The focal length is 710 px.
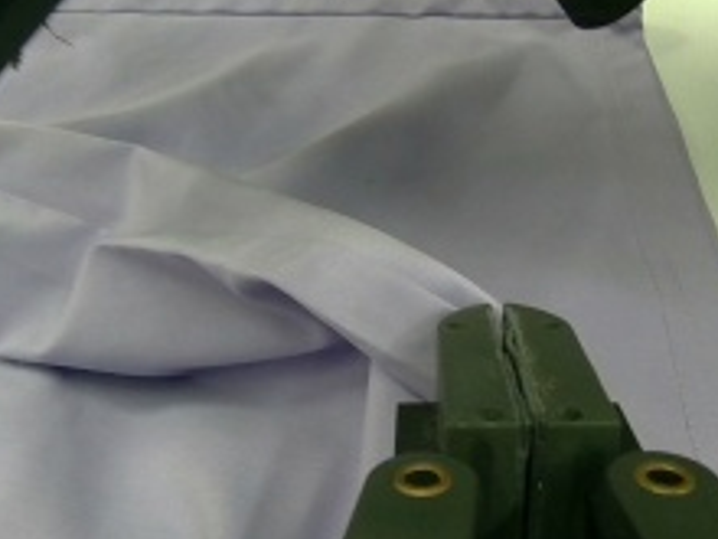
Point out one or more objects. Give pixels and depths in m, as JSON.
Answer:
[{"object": "shorts", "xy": [239, 282], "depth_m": 0.155}]

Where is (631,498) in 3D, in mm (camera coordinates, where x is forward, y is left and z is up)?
(65, -26, -22)

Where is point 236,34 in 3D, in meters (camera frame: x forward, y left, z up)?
(0.248, 0.040, 0.078)

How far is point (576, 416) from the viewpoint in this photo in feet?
0.263

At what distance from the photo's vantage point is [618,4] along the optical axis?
0.517 feet

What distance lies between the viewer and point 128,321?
0.522 ft

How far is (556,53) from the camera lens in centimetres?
23.7

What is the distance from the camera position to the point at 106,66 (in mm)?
233

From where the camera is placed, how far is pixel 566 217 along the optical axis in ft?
0.643

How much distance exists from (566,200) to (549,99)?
0.142 feet

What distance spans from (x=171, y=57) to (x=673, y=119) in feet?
0.528

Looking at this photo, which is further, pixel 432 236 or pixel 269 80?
pixel 269 80

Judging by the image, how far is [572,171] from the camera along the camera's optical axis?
0.682 ft

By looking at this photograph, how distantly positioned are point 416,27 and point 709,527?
0.730ft

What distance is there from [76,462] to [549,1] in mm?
211

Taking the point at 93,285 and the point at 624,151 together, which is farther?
the point at 624,151

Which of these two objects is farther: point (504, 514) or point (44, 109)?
point (44, 109)

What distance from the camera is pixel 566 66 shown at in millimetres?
233
